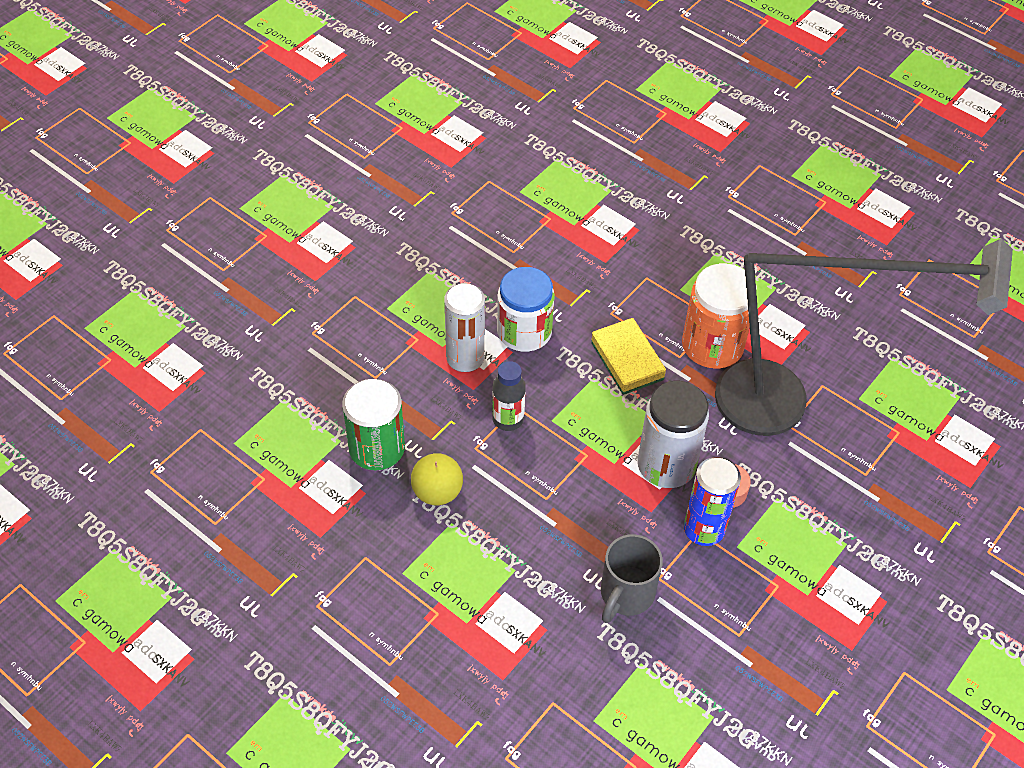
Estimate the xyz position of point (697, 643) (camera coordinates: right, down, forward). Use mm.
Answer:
(224, 313, 1637)

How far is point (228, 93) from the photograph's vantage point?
85.83 inches

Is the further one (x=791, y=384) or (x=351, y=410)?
(x=791, y=384)

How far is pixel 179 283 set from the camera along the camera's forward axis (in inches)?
76.69

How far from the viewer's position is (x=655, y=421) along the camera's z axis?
1.67m

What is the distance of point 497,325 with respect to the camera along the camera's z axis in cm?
188.7

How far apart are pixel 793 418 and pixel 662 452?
224 mm

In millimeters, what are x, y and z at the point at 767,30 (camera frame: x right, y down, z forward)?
(433, -599, 2296)

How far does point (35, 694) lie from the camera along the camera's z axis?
1582 mm

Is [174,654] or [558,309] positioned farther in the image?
[558,309]

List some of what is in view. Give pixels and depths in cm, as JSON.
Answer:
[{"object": "jar", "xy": [673, 434], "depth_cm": 166.1}, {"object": "sponge", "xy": [628, 356], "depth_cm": 185.6}]

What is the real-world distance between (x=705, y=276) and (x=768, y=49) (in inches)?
25.50

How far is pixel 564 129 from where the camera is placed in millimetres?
2147

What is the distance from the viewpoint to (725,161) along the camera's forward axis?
2113mm

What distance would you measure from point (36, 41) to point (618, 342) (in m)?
1.13

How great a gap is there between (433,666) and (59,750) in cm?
43.5

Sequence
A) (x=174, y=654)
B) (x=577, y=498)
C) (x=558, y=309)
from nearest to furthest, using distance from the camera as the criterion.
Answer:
1. (x=174, y=654)
2. (x=577, y=498)
3. (x=558, y=309)

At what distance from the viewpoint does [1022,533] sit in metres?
1.73
